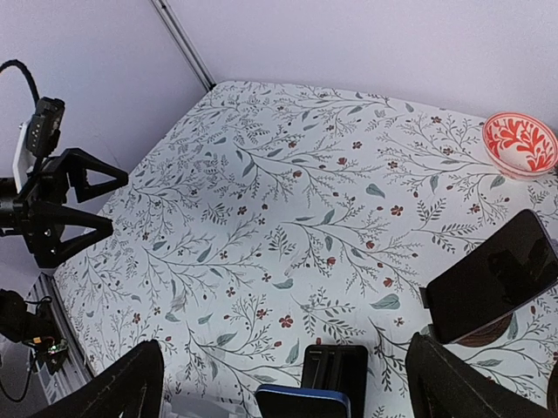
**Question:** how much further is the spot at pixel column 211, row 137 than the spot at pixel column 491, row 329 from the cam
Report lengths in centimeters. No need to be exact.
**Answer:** Approx. 39 centimetres

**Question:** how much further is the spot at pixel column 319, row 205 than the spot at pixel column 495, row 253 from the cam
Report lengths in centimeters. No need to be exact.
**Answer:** Approx. 21 centimetres

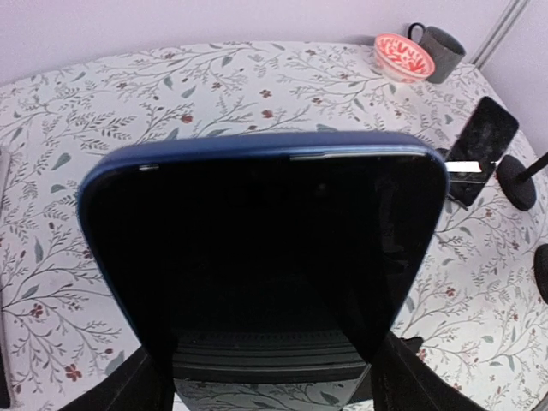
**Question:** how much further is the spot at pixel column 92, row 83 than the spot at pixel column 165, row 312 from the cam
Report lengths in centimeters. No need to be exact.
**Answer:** Approx. 30 centimetres

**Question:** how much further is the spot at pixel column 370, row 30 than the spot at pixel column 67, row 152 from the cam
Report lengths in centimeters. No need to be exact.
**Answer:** Approx. 18 centimetres

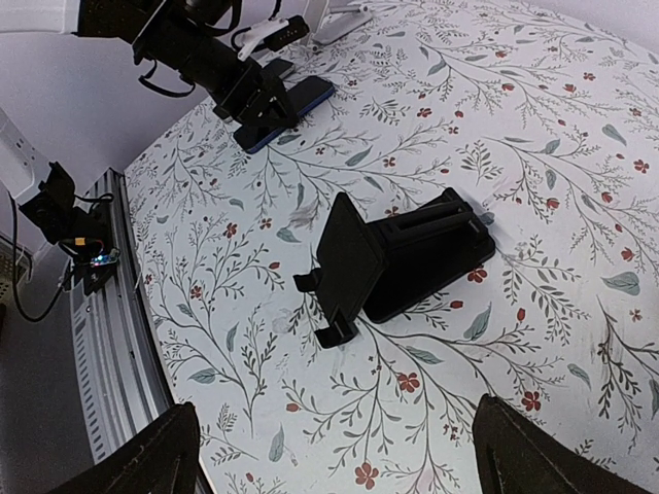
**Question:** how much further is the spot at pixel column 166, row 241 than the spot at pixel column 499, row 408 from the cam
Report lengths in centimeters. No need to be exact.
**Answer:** Approx. 33 centimetres

